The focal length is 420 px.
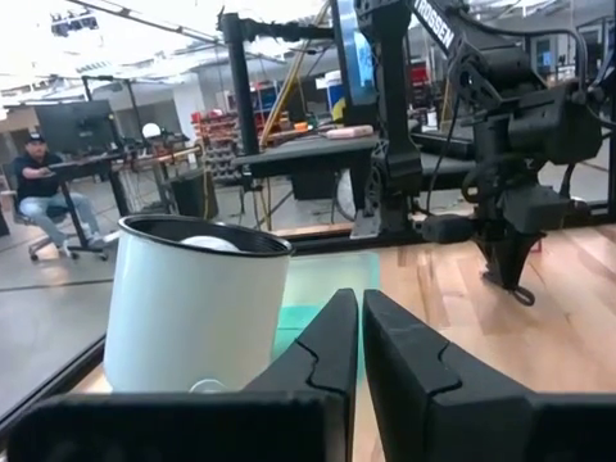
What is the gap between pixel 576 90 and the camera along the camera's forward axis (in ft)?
1.25

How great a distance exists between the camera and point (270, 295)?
0.840ft

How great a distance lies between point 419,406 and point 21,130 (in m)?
5.26

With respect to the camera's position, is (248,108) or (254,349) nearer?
(254,349)

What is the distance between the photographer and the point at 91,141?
139.75 inches

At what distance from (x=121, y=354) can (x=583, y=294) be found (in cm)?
51.4

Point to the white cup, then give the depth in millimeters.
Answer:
(196,308), 229 millimeters

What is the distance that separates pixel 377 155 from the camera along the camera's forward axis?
68.9 cm

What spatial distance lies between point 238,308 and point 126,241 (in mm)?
80

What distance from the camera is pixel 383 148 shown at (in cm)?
67.8

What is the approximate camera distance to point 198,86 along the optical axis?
422.7 centimetres

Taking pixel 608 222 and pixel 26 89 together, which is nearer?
pixel 608 222

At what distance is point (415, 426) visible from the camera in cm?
6.4

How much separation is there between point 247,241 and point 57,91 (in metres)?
4.83

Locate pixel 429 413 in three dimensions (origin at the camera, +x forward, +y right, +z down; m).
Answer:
(0.058, 0.017, 0.026)

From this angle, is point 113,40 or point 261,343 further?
point 113,40

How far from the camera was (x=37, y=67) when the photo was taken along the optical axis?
415.1cm

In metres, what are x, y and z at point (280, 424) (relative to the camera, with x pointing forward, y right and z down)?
(0.035, -0.002, 0.016)
